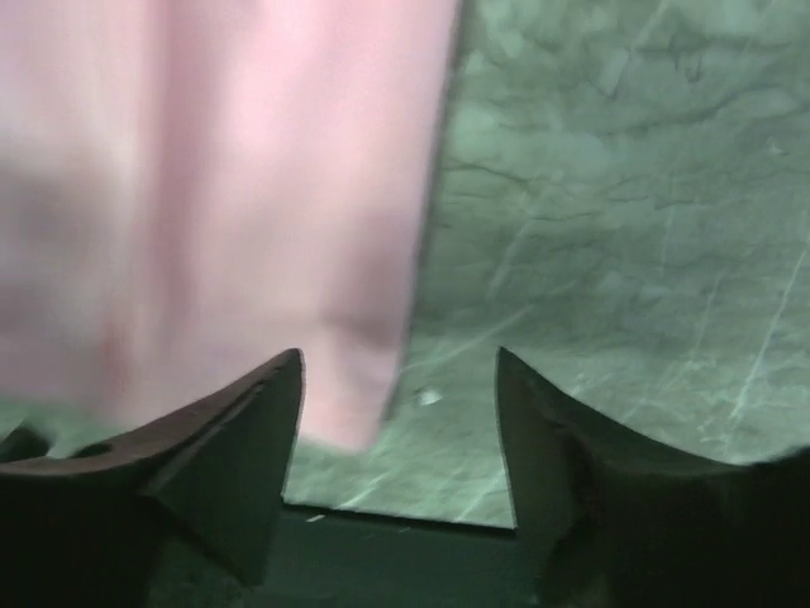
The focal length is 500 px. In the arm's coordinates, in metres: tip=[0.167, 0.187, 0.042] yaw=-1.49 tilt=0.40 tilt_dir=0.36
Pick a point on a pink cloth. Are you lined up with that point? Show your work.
Pink cloth: at (215, 161)
Going straight down, the gripper lands at: (411, 313)
Gap right in the picture ≈ -0.060 m
Gap up in the picture ≈ 0.052 m
Picture right, in the arm's axes = (cos(yaw), sin(yaw)) = (cos(-1.49), sin(-1.49)) = (0.081, -0.997)
Picture up, in the arm's axes = (-sin(yaw), cos(yaw)) = (0.997, 0.081)
Move = gap right × picture right + gap up × picture up = -0.060 × (0.081, -0.997) + 0.052 × (0.997, 0.081) = (0.047, 0.064) m
New position = tip + move = (0.167, 0.187) + (0.047, 0.064) = (0.214, 0.251) m
Length of the move = √(0.047² + 0.064²) = 0.079 m
Lined up (within 0.02 m)? 0.079 ≥ 0.02, so no
